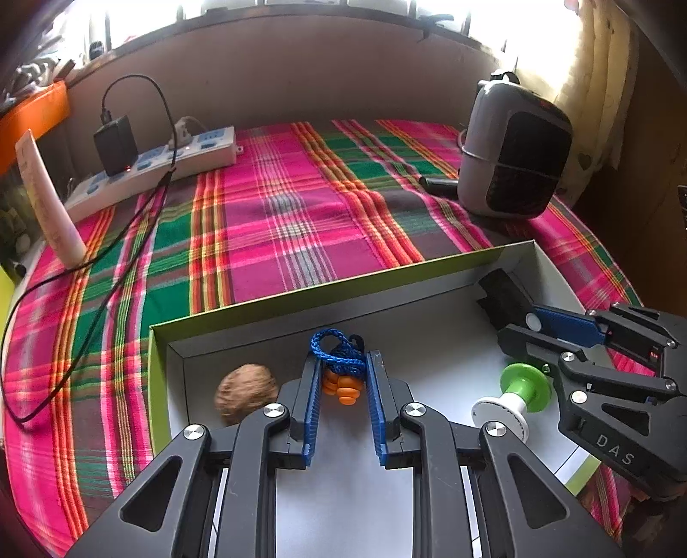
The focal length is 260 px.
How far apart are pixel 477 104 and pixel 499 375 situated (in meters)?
0.201

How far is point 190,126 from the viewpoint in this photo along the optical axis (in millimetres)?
276

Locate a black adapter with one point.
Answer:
(115, 143)

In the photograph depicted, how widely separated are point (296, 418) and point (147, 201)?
0.832 ft

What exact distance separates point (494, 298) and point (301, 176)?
0.201m

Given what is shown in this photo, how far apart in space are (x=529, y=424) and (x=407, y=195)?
0.203 metres

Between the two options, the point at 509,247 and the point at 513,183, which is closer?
the point at 509,247

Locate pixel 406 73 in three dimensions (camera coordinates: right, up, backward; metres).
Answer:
(0.121, 0.419, -0.370)

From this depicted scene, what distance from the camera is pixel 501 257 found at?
0.154m

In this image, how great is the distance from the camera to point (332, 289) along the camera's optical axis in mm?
120

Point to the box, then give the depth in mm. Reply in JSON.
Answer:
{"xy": [258, 306], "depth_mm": 112}

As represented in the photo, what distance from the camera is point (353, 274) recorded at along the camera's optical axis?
0.167m

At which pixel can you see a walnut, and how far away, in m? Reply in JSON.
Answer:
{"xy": [245, 393], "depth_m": 0.096}

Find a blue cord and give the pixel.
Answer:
(336,353)

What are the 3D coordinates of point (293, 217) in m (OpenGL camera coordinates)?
(-0.039, 0.057, -0.198)

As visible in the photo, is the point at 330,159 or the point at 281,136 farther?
the point at 281,136

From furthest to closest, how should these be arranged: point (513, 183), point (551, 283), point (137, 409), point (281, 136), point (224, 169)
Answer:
point (281, 136)
point (224, 169)
point (513, 183)
point (551, 283)
point (137, 409)

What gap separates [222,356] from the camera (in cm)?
12.6

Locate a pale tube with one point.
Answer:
[47,201]

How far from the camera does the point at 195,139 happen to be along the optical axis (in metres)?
0.247

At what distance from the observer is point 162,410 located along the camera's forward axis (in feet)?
0.274

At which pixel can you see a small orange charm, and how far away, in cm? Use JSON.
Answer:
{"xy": [340, 386], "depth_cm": 11.2}

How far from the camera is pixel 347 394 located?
11.1 cm
